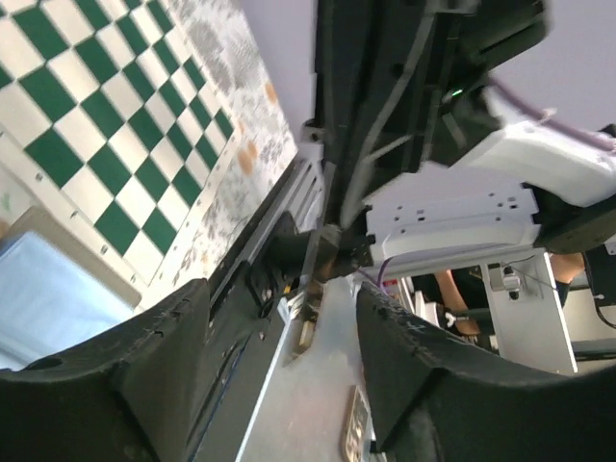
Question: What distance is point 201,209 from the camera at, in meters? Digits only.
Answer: 0.468

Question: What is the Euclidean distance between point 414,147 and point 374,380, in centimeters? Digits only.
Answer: 16.0

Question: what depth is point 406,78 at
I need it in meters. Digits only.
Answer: 0.206

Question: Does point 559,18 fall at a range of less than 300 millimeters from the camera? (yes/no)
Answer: no

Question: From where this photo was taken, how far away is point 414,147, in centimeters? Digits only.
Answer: 24.3

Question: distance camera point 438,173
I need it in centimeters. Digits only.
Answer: 81.6

